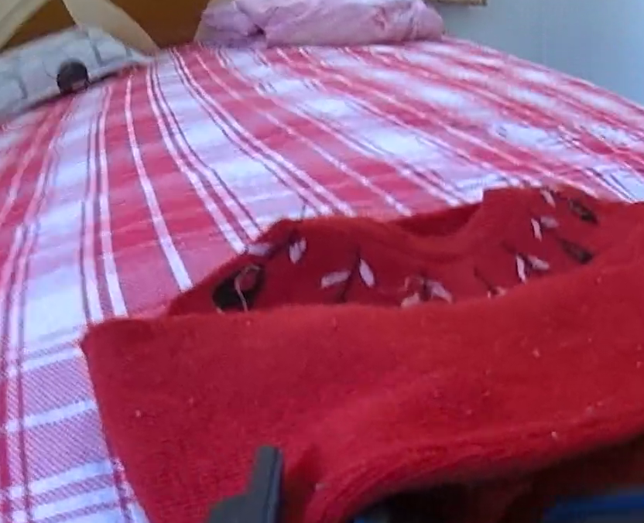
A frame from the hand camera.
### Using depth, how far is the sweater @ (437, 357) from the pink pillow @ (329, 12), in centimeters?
110.8 cm.

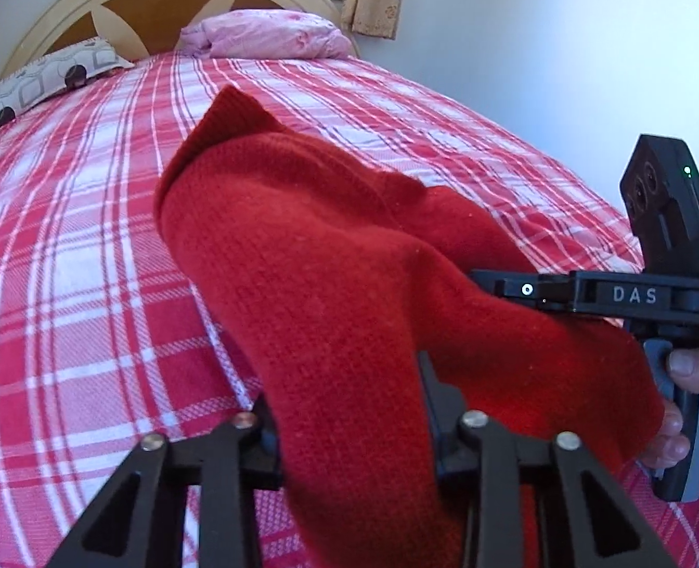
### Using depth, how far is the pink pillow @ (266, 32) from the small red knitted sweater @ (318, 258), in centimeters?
106.4 cm.

